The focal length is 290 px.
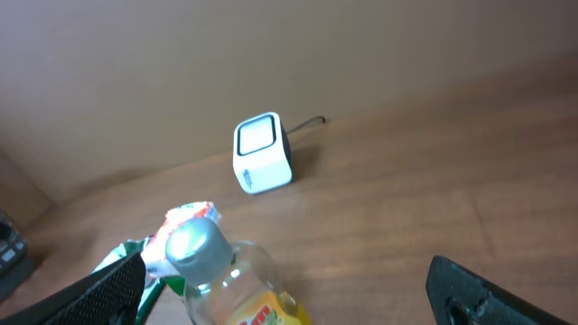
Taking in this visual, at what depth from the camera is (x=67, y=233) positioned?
67.1 centimetres

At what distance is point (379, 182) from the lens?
393 mm

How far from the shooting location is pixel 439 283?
0.088 m

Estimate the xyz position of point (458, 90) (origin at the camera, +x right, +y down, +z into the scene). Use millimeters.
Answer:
(308, -127, 519)

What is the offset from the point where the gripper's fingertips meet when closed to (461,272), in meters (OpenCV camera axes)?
(0.047, -0.005, -0.017)

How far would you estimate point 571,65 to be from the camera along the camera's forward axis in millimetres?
449

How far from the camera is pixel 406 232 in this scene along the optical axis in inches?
12.16

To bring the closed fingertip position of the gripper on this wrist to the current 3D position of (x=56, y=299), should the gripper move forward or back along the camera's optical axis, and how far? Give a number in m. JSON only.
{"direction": "back", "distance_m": 0.031}

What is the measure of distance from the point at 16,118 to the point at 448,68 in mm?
1054

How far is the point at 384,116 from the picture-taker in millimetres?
545

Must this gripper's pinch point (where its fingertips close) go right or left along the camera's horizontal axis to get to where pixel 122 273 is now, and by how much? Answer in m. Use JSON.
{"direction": "left", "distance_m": 0.046}

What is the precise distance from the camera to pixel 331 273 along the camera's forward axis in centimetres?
30.1

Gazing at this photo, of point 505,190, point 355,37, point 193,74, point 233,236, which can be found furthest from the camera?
point 193,74

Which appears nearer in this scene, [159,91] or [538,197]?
[538,197]

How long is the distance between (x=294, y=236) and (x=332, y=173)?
0.130 m

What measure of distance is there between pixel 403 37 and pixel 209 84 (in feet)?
1.287

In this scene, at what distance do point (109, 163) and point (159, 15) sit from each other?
452 mm

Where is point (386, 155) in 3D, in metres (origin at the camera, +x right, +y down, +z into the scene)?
(0.150, -0.009, 0.440)

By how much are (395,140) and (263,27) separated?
1.042 feet

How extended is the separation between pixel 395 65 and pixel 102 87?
648 millimetres

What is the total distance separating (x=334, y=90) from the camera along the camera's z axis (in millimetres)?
590

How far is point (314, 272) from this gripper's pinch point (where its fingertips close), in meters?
0.234

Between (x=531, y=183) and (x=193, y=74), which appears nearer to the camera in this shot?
(x=531, y=183)

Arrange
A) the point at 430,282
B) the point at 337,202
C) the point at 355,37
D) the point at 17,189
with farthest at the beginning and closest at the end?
the point at 17,189 → the point at 355,37 → the point at 337,202 → the point at 430,282

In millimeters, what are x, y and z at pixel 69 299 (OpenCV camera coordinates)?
(-48, 30, 64)

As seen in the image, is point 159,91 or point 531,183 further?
point 159,91

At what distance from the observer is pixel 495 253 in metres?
0.253
